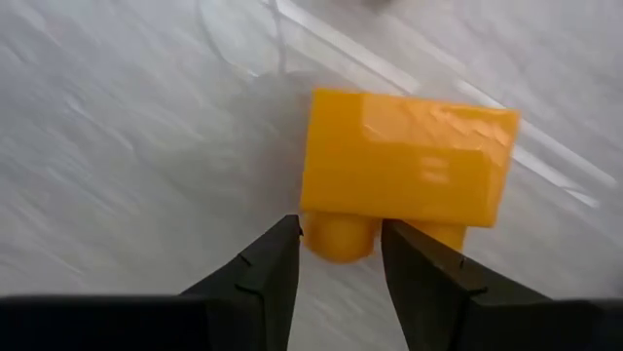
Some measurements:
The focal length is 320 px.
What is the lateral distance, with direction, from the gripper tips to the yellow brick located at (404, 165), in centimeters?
Something like 1.7 centimeters right.
